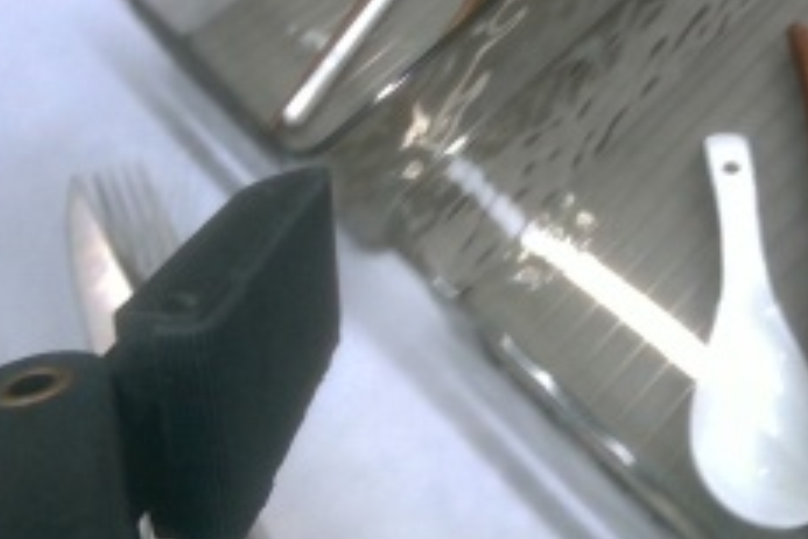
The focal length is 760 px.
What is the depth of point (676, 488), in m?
0.233
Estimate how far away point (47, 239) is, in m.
0.301
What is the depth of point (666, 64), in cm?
28.4
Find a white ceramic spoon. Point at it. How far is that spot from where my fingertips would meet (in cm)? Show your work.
Where the fingertips would meet: at (580, 209), depth ≈ 11.2 cm
White ceramic spoon: at (753, 404), depth ≈ 22.4 cm
Forward = object depth - fingertip depth = 22.4 - 11.2 = 11.2 cm
Right of the fingertips ≈ 6.0 cm
Down from the fingertips ≈ 6.4 cm
Straight-line distance = √(forward² + right² + down²) = √(11.2² + 6.0² + 6.4²) = 14.2 cm
